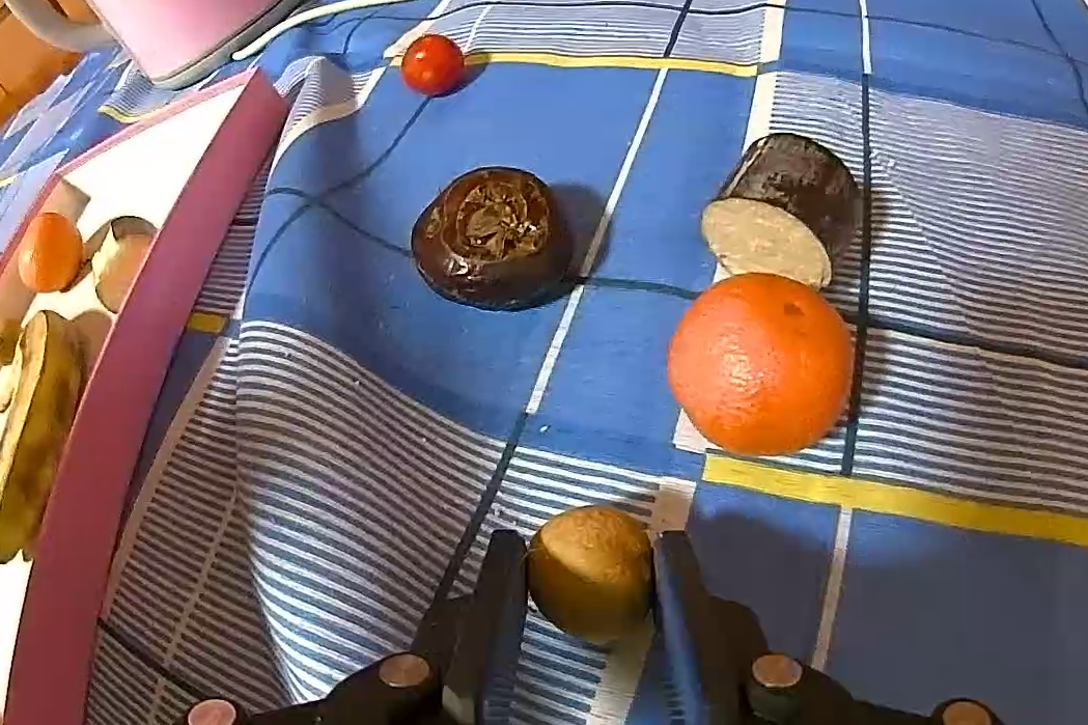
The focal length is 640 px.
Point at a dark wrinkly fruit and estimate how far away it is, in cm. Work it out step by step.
Position in the image: (493, 238)
Edges: (410, 240), (571, 235)
Size in the image = √((571 - 410)² + (240 - 235)²) = 161 px
Real size ≈ 4.5 cm
Depth = focal length · real size / size in the image = 640 · 4.5 / 161 = 17.9 cm
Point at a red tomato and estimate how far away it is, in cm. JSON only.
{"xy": [433, 63], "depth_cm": 22.6}
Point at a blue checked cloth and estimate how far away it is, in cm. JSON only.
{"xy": [1016, 298], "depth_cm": 14.6}
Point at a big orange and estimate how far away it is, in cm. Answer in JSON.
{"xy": [759, 362], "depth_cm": 11.7}
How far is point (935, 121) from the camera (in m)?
0.18
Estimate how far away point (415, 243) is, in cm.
17.2
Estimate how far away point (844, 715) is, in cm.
6.8
